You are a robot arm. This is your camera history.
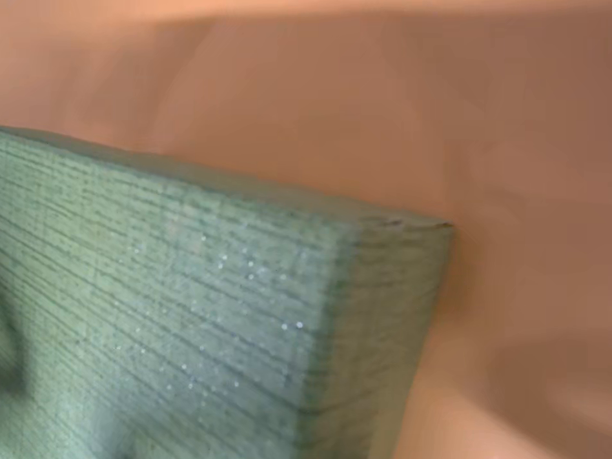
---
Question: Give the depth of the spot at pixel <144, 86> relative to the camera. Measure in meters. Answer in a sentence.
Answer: The range from the camera to the spot at pixel <144, 86> is 0.176 m.

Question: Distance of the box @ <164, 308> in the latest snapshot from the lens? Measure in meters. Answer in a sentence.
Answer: The distance between the camera and the box @ <164, 308> in the latest snapshot comes out to 0.092 m.

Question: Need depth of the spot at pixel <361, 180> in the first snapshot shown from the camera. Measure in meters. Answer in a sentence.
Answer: Judging by eye, the spot at pixel <361, 180> in the first snapshot shown is 0.136 m from the camera.

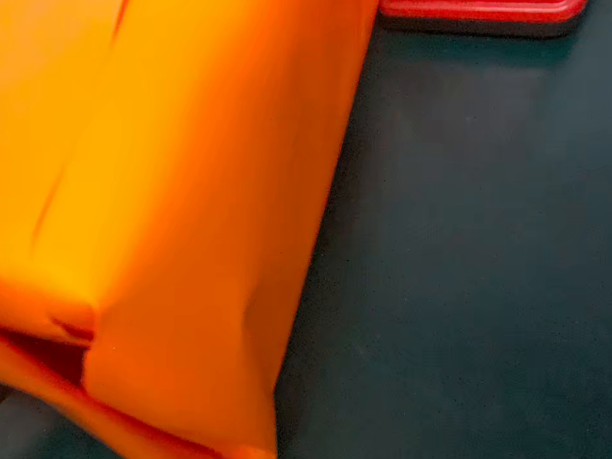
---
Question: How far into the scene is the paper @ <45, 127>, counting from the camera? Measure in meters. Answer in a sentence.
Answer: The range from the camera to the paper @ <45, 127> is 0.077 m.

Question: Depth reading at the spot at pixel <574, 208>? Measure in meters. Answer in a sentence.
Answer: From the lens, the spot at pixel <574, 208> is about 0.129 m away.

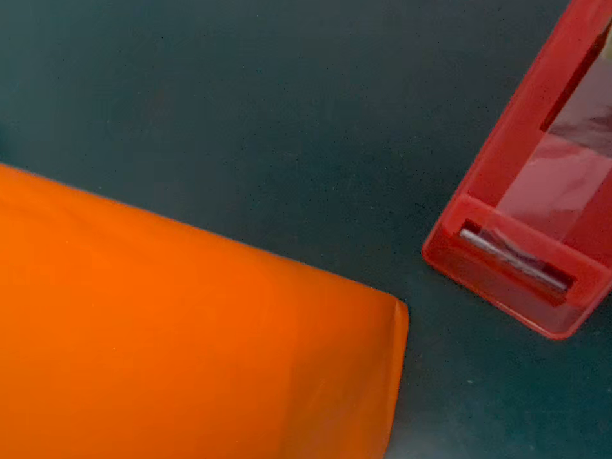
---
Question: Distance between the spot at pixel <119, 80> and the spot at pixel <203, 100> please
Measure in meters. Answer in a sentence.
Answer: Measured point to point, the spot at pixel <119, 80> and the spot at pixel <203, 100> are 0.077 m apart.

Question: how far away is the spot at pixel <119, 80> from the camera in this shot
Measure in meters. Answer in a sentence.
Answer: The camera sees the spot at pixel <119, 80> at a depth of 0.298 m.

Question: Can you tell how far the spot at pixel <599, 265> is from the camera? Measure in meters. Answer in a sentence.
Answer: From the lens, the spot at pixel <599, 265> is about 0.139 m away.

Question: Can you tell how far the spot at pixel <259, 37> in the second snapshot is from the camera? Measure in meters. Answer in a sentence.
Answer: The distance between the lens and the spot at pixel <259, 37> in the second snapshot is 0.095 m.

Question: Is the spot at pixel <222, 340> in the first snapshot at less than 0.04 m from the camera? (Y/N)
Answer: N

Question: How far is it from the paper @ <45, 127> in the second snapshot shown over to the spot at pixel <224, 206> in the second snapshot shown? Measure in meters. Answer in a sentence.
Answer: The direct distance between the paper @ <45, 127> in the second snapshot shown and the spot at pixel <224, 206> in the second snapshot shown works out to 0.038 m.

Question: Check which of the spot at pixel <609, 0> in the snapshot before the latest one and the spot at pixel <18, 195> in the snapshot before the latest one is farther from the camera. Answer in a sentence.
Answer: For the spot at pixel <609, 0> in the snapshot before the latest one versus the spot at pixel <18, 195> in the snapshot before the latest one, the deeper object is the spot at pixel <609, 0> in the snapshot before the latest one.

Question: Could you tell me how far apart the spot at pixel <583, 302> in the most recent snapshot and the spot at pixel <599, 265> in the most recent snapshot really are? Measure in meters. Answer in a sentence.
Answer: A string stretched from the spot at pixel <583, 302> in the most recent snapshot to the spot at pixel <599, 265> in the most recent snapshot would measure 0.010 m.

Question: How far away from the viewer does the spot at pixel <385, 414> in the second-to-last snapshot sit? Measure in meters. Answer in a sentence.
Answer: Judging by eye, the spot at pixel <385, 414> in the second-to-last snapshot is 0.111 m from the camera.

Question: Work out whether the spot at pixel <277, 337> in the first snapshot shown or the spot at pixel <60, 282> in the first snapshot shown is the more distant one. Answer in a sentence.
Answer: Measured from the camera, the farther of the spot at pixel <277, 337> in the first snapshot shown and the spot at pixel <60, 282> in the first snapshot shown is the spot at pixel <60, 282> in the first snapshot shown.

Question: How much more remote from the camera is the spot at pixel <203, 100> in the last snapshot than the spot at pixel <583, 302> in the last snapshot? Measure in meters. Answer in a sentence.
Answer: Measured from the camera, the spot at pixel <203, 100> in the last snapshot sits behind the spot at pixel <583, 302> in the last snapshot by 0.132 m.

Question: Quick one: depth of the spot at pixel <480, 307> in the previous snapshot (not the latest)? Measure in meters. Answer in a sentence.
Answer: Along the camera's viewing axis, the spot at pixel <480, 307> in the previous snapshot (not the latest) is 0.121 m out.

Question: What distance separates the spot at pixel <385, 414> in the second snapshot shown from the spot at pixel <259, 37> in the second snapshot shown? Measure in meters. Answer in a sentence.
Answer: The spot at pixel <259, 37> in the second snapshot shown lies at a distance from the spot at pixel <385, 414> in the second snapshot shown of about 0.088 m.

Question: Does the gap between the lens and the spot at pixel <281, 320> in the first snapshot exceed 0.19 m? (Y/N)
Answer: N

